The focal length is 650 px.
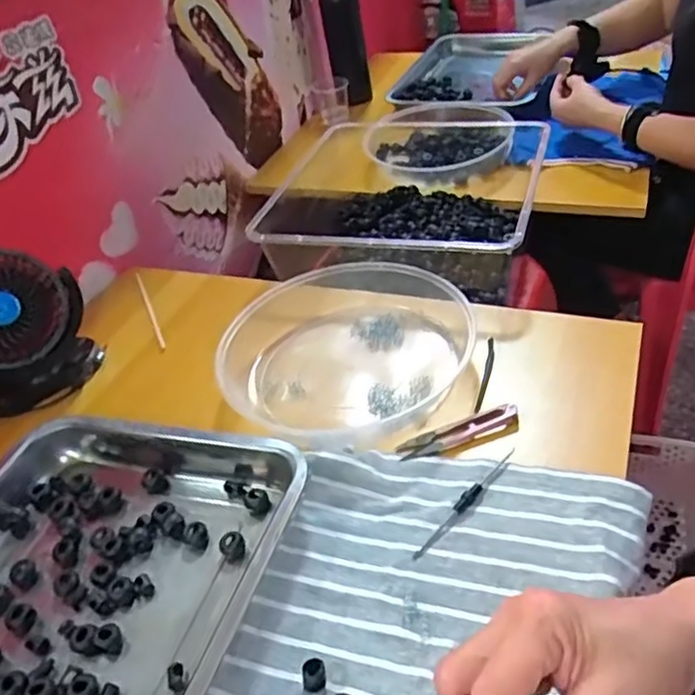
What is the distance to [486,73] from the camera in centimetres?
128.5

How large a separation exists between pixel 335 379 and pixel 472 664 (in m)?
0.32

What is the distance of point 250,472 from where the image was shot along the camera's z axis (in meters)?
0.52

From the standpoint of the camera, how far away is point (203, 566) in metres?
0.48

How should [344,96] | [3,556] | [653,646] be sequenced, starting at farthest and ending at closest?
1. [344,96]
2. [3,556]
3. [653,646]

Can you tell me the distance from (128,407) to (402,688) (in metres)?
0.38

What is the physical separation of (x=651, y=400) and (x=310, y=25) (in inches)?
33.83

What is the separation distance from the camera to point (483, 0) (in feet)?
5.14

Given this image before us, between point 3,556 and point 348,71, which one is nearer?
point 3,556

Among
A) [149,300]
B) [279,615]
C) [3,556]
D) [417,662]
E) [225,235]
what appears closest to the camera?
[417,662]

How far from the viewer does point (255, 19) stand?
99.5 cm

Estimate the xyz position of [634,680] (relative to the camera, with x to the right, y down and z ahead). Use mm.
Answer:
(125, 145, 279)

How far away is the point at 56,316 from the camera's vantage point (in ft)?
2.04

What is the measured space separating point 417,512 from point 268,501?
11.4cm

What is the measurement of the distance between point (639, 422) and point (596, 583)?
701 mm

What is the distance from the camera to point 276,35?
105.2 centimetres

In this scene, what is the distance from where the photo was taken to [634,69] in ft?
3.59

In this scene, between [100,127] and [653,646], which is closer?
[653,646]

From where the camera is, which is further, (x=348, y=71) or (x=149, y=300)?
(x=348, y=71)

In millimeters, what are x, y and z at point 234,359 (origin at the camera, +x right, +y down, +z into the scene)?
(-97, 11, 582)

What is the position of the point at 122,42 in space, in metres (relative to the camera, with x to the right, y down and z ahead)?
(-0.254, -0.348, 0.763)

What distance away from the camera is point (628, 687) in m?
0.28

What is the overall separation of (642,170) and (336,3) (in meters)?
0.59
